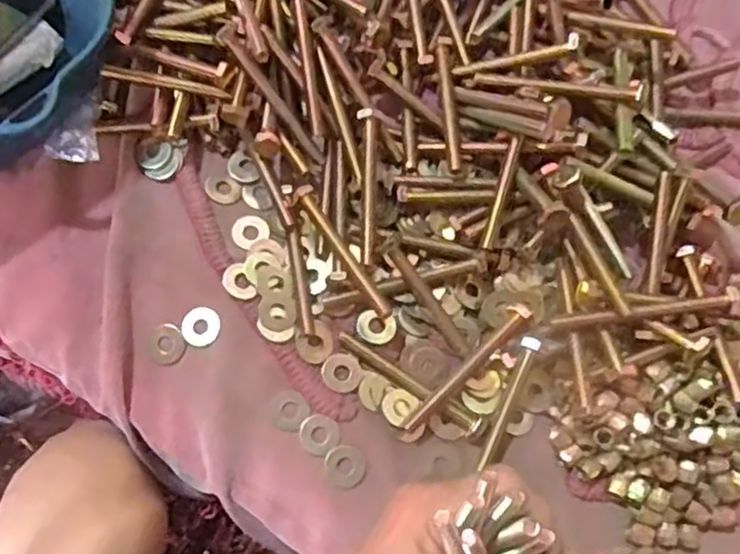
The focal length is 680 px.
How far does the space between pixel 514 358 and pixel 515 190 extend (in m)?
0.107

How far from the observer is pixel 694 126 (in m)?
0.539

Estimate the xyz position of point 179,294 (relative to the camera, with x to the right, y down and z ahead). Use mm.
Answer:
(-124, 12, 428)

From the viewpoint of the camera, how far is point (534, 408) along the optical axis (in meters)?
0.440

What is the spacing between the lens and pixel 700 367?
0.453 metres

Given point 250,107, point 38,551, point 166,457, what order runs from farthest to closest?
point 250,107
point 166,457
point 38,551

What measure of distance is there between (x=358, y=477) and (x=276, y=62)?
27.8 centimetres

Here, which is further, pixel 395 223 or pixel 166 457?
pixel 395 223

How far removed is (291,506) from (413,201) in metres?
0.210

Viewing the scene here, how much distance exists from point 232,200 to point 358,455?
0.187 m

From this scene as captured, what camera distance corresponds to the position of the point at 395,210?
18.06 inches

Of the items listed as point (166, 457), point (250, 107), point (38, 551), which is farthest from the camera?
point (250, 107)

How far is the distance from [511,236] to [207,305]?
0.665 feet

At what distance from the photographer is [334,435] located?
0.417 m

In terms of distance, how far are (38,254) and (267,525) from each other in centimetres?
22.2

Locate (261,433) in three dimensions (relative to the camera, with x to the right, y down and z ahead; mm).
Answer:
(-69, 98, 413)

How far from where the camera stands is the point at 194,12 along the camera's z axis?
0.460 m

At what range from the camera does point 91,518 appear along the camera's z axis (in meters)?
0.354

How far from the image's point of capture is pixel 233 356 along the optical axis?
1.372 feet

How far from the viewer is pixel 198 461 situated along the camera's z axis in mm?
402

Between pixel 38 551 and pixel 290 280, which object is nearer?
pixel 38 551

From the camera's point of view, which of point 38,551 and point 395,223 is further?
point 395,223

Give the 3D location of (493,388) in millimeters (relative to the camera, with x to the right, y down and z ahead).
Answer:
(75, 72, 440)
